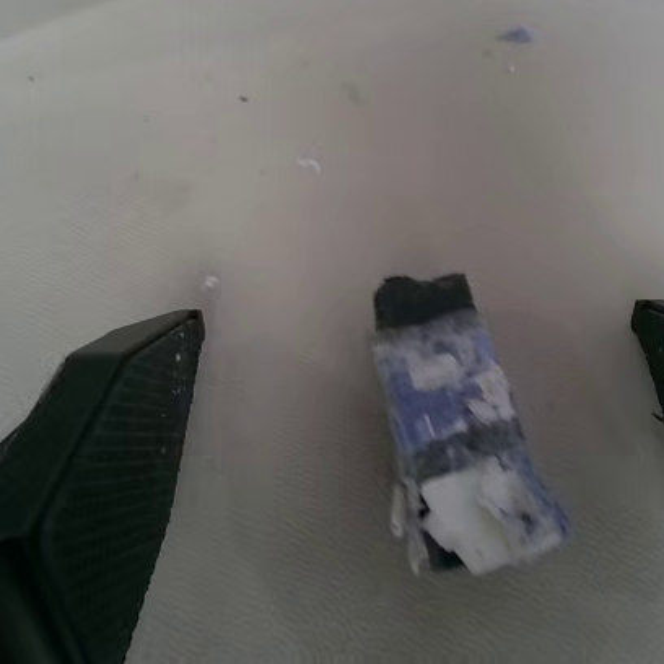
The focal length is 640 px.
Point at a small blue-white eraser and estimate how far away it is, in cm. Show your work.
Pixel: (463, 425)
Endpoints: (379, 286), (497, 568)
Size in the image = sqrt((497 - 379)**2 + (568 - 286)**2) = 306 px
Real size ~ 4.0 cm
Distance = focal length * real size / size in the image = 640 * 4.0 / 306 = 8.4 cm
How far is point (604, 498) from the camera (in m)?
0.09
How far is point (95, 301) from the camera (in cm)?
10.7
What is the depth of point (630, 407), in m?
0.10
